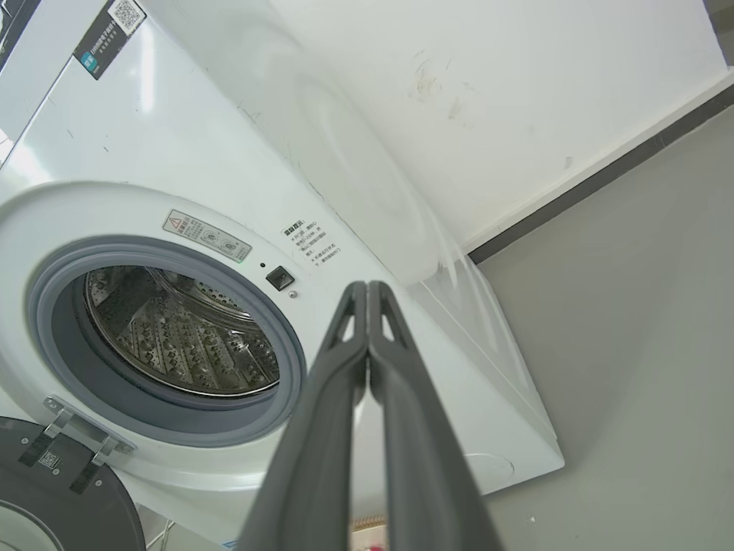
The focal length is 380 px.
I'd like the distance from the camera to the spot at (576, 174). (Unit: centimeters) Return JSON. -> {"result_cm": 90.3}
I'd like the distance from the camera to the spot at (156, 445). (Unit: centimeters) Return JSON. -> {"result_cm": 55.9}
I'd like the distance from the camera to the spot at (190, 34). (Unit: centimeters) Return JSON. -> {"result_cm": 28.4}
